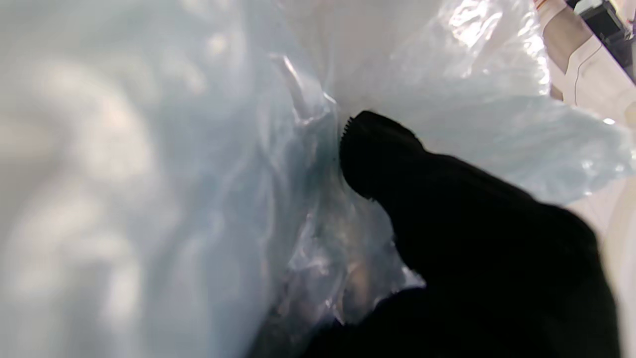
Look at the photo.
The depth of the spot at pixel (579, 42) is 30.7 inches.
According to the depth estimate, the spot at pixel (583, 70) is 29.7 inches from the camera.
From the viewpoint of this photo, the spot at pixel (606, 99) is 29.7 inches away.
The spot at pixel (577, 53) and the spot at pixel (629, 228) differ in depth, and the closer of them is the spot at pixel (629, 228).
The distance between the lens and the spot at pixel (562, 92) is 27.7 inches.
